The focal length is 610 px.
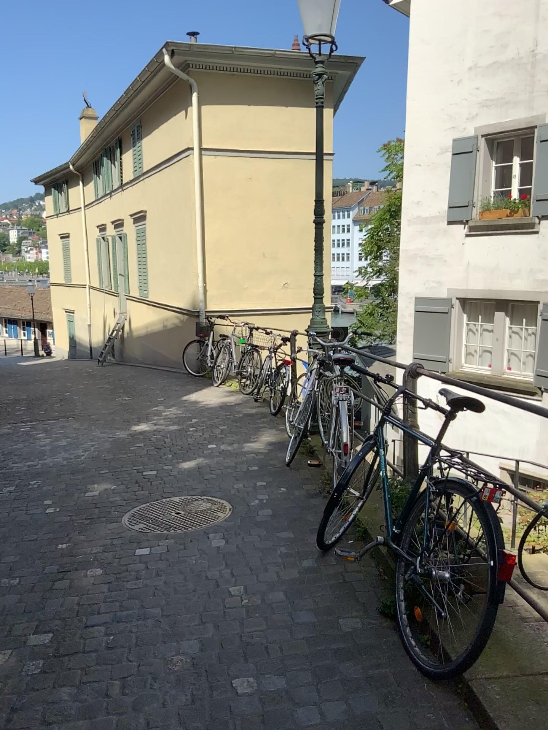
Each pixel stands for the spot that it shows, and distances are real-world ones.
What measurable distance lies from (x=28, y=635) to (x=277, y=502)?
6.22 feet

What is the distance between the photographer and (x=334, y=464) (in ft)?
14.3

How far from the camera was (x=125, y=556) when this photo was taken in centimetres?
335

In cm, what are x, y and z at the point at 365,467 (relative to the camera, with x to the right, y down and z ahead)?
(51, 59, 344)

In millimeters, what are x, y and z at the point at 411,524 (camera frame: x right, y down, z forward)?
(573, 683, 2572)

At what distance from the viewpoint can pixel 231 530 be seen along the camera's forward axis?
3.65 metres

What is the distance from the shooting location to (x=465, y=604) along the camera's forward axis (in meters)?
2.54

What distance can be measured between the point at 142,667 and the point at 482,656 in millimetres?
1269

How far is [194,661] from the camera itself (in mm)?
2354

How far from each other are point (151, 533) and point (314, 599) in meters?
1.28

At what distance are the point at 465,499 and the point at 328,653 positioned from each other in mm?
801

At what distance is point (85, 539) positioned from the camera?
143 inches

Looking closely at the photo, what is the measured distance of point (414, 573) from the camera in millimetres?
2484

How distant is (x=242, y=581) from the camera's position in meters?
2.97

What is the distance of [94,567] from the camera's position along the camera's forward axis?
323cm

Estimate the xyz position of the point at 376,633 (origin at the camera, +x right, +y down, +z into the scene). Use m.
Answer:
(0.41, 1.10, 2.48)
